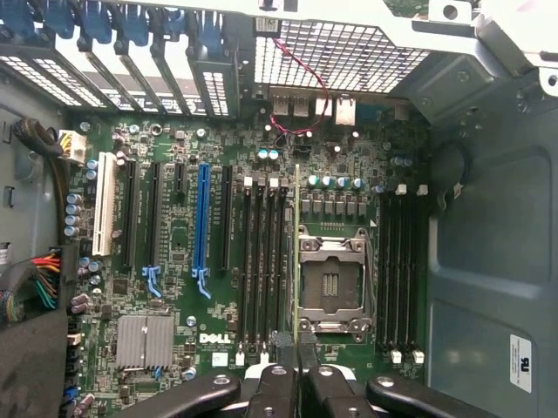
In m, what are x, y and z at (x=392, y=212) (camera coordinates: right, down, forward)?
(0.106, 0.000, 0.318)

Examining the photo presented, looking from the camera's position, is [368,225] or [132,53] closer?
[132,53]

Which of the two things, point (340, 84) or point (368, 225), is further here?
point (368, 225)

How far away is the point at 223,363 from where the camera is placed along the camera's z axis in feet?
0.984

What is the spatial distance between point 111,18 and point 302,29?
0.108 metres

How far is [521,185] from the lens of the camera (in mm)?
217

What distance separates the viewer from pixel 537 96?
7.88 inches

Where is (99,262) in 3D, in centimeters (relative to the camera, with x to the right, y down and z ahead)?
(-15.3, 4.3, 29.3)

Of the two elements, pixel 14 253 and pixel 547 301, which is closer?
pixel 547 301

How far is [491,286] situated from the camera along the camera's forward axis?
23.9 cm

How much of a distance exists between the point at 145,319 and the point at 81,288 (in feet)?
0.202

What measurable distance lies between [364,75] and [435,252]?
0.173 meters

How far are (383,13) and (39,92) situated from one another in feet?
0.820

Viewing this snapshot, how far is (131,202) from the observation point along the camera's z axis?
0.961 feet

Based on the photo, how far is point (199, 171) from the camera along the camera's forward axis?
29.9 cm

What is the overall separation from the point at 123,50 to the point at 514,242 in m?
0.271

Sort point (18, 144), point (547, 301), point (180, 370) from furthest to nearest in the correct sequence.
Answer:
point (180, 370)
point (18, 144)
point (547, 301)

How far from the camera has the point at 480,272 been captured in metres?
0.253

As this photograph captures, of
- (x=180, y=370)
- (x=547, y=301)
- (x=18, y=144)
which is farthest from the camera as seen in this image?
(x=180, y=370)

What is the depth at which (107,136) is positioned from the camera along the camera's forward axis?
301 mm

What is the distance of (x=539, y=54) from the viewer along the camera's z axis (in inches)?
7.02

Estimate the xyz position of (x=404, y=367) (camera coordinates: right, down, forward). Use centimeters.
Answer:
(11.7, 14.3, 31.5)

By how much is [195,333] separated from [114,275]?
0.283 ft
